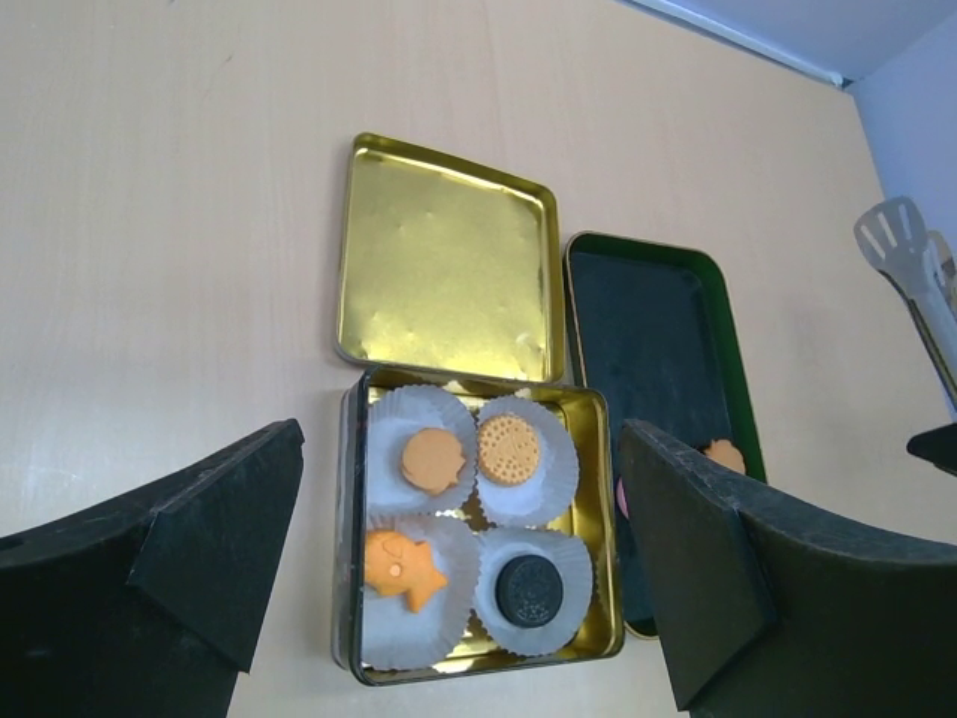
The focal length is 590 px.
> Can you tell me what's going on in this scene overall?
A gripper with two dark fingers is above a pale wood-look surface, over an open tin holding four cookie-like items in white paper cups. A shiny gold lid or shallow tray and a dark green-rimmed tray with a couple of small items sit beside it. Some utensils, including a grey slotted one, are at the right edge.
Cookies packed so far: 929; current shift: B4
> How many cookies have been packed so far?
929 cookies
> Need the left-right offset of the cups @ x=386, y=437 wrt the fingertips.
Left: 54 mm.
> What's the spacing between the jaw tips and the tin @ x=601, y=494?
273 mm.
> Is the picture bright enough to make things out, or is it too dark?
Bright enough
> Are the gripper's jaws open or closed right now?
Open
